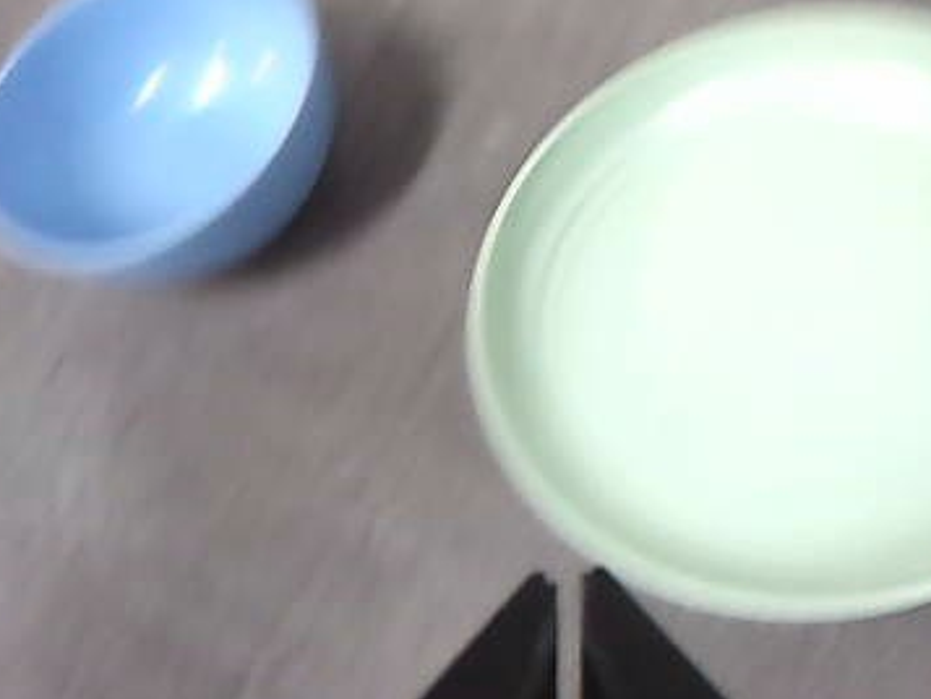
Is the blue bowl at pixel (157, 121) left or right of the gripper, and by how much, in inches? No need to be exact. That's 6 inches to the left.
Is the green plate at pixel (822, 311) positioned to the left or right of the gripper in this frame? That's right.
What's the approach-axis offset to the blue bowl at pixel (157, 121) from the fingertips, in inches? No need to be exact. 14 inches.
